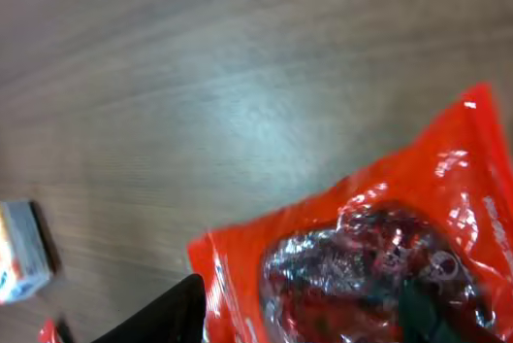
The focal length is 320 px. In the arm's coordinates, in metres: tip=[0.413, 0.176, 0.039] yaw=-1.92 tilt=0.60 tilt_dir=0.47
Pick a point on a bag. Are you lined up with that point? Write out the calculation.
Bag: pixel (383, 243)
Where the gripper would land, going straight down: (335, 264)
Gap right in the picture ≈ 0.018 m
Gap up in the picture ≈ 0.011 m
Picture right, in the arm's axes = (cos(yaw), sin(yaw)) = (cos(-1.92), sin(-1.92)) = (-0.342, -0.940)
Picture up, in the arm's axes = (-sin(yaw), cos(yaw)) = (0.940, -0.342)
Move = gap right × picture right + gap up × picture up = 0.018 × (-0.342, -0.940) + 0.011 × (0.940, -0.342) = (0.004, -0.021) m
New position = tip + move = (0.413, 0.176) + (0.004, -0.021) = (0.417, 0.155) m
Length of the move = √(0.004² + (-0.021)²) = 0.021 m
Lined up (within 0.02 m)? 0.021 ≥ 0.02, so no
